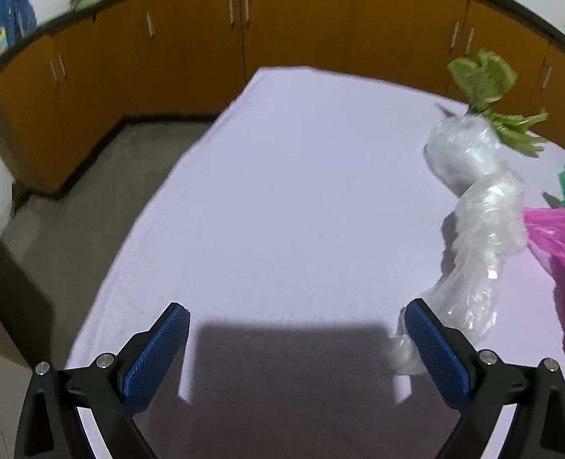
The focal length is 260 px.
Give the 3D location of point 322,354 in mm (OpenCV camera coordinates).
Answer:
(16, 52, 101)

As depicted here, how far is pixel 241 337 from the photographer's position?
0.346 ft

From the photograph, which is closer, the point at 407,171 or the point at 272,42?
the point at 407,171

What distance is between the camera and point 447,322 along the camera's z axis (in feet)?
0.284

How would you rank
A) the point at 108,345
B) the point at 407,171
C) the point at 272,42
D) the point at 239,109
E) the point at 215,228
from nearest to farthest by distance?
1. the point at 108,345
2. the point at 215,228
3. the point at 407,171
4. the point at 239,109
5. the point at 272,42

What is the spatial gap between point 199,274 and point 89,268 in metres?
0.887

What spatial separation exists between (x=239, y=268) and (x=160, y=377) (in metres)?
0.064

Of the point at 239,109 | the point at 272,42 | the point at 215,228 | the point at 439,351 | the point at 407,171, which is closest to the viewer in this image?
the point at 439,351

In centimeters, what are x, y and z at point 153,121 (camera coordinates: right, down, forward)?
(-70.4, -57.7, 121.6)

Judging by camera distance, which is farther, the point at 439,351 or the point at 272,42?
the point at 272,42

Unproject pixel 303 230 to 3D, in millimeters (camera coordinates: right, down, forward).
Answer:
(11, 0, 138)

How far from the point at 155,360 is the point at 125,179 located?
1.123 m

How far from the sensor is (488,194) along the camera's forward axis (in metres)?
0.104

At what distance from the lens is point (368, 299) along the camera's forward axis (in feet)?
0.375

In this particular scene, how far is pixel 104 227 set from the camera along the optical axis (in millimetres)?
830

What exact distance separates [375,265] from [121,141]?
4.729 feet

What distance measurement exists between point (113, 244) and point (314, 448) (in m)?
0.933

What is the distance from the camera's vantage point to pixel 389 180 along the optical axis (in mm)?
160

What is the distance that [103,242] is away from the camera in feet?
2.587

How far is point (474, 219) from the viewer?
103 mm

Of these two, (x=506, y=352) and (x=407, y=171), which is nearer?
(x=506, y=352)

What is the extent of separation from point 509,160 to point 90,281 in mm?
1046

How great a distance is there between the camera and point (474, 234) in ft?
0.322
